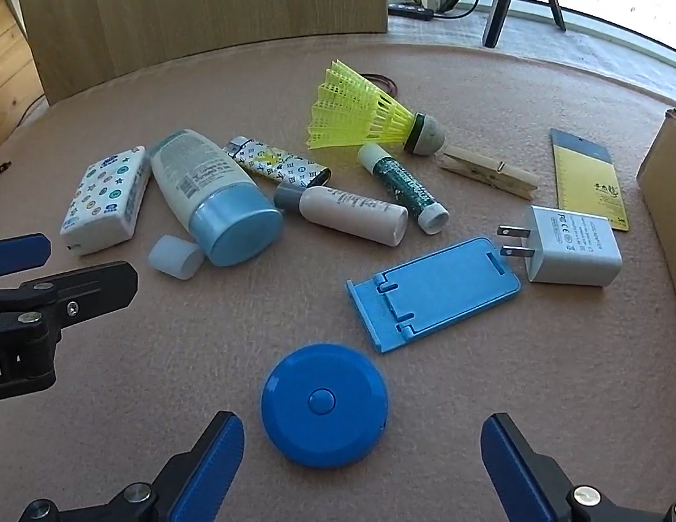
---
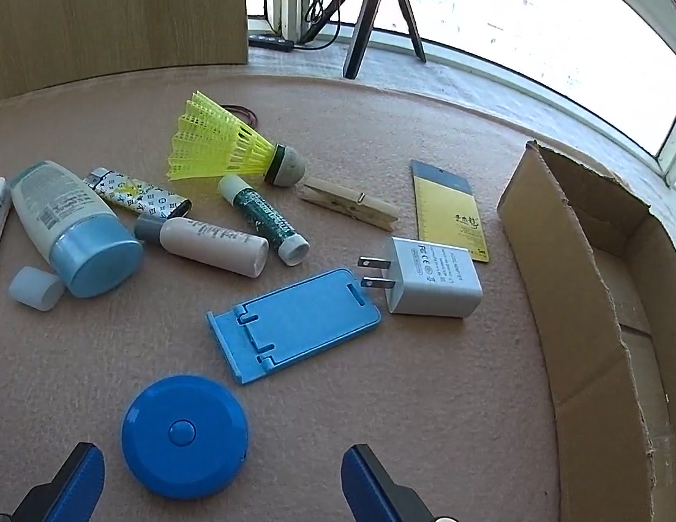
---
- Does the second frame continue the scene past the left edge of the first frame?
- No
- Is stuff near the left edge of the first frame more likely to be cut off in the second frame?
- Yes
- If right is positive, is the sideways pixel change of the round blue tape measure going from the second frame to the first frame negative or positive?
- Positive
